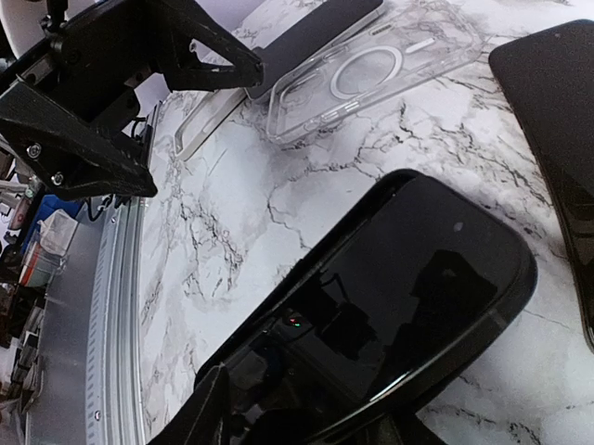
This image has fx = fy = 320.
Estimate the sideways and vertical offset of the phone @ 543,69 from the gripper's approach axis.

Go 11 cm to the right and 10 cm up.

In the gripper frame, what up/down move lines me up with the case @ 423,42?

The up/down move of the end effector in its own frame that lines it up with the case @ 423,42 is 12 cm up.

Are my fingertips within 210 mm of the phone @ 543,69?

Yep.

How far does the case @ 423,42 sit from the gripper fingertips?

I estimate 20 cm.

